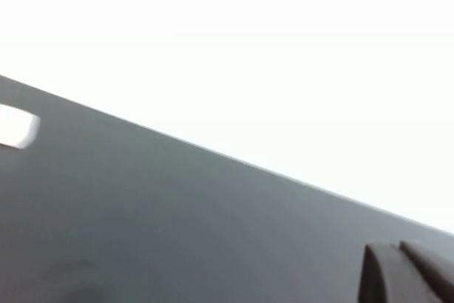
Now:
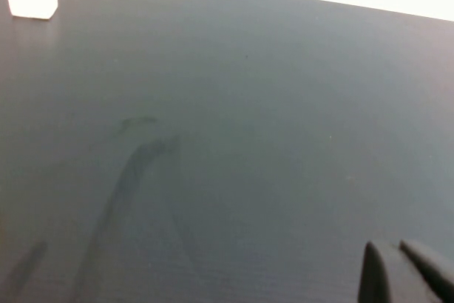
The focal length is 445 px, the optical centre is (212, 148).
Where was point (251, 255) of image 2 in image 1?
out of view
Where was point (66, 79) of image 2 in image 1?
[20, 212]
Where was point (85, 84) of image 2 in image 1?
[37, 219]
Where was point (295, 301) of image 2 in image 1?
out of view
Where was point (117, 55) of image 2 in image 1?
[75, 193]
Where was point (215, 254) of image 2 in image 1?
out of view
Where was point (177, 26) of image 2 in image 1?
[136, 172]
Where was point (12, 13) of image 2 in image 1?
out of view
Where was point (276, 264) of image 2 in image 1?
out of view
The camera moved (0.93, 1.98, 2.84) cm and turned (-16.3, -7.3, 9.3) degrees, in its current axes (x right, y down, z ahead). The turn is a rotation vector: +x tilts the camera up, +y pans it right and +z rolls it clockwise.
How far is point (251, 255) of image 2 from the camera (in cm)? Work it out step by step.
Match in image 1: out of view, so can't triangulate
Estimated depth ~ 24.3 cm
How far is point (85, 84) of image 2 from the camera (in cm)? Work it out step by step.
Match in image 1: (37, 219)
Lens distortion: small
Corrected for the turn = (37, 219) rotated by (16.3, 7.3, -9.3) degrees = (104, 113)
Parallax in y = 113 - 84 = 29 px
Pixels from centre = 113 - 148 = -35 px
Depth = (focal length * move down - pixels from centre * move ahead) / parallax = (445 * 1.98 - (-35) * 2.84) / 29 = (881.1 - (-99.4)) / 29 = 980.5 / 29 = 33.8 cm
